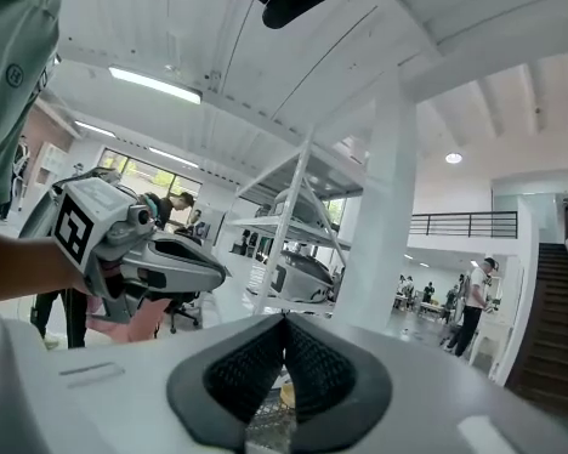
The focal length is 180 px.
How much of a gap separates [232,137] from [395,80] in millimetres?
2883

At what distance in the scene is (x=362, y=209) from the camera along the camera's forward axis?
1099 millimetres

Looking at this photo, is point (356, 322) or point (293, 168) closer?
point (356, 322)

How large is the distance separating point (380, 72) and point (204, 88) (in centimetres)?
212.8

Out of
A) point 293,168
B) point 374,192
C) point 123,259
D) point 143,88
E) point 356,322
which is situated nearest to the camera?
point 123,259

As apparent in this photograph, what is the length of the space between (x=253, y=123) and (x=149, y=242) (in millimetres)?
2603

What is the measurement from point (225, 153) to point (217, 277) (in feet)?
14.304

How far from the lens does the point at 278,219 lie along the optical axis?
40.82 inches

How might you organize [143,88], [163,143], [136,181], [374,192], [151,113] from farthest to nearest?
[136,181]
[163,143]
[151,113]
[143,88]
[374,192]

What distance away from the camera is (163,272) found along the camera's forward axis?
0.550 feet

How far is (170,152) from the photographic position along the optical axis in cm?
422.2

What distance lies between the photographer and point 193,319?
7.861 feet

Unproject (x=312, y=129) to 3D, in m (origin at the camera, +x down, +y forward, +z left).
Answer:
(-0.584, 1.015, -0.168)

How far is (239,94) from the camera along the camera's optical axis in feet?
6.713

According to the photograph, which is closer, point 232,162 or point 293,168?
point 293,168

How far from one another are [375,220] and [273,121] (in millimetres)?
2195

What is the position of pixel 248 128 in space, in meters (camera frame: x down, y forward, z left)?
(-1.636, 2.814, 0.599)

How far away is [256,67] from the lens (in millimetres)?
1585

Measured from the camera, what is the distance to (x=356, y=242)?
41.88 inches

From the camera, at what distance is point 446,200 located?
485.1cm

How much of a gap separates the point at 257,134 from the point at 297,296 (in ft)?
9.141

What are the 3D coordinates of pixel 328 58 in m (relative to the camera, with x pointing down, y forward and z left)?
(-1.528, 1.299, -0.391)

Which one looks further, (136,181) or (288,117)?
(136,181)
